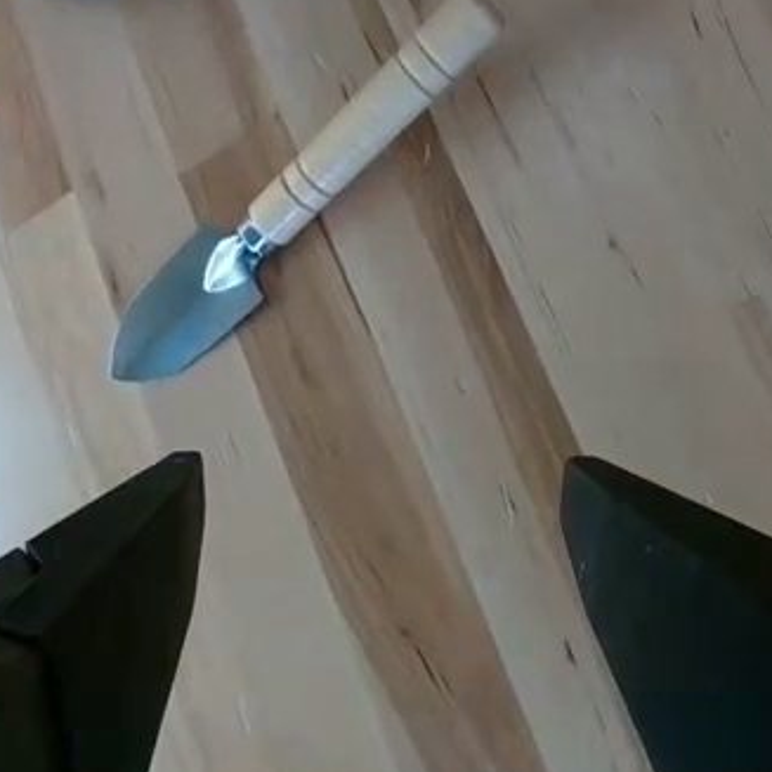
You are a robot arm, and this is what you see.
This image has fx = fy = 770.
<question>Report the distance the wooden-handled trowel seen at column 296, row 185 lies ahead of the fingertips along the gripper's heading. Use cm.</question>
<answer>The remaining forward travel before the fingers are even with the wooden-handled trowel seen at column 296, row 185 is 14.4 centimetres.</answer>
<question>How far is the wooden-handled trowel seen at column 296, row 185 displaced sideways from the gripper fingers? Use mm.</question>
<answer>The side-to-side move that centers the gripper on the wooden-handled trowel seen at column 296, row 185 is 16 millimetres left.</answer>
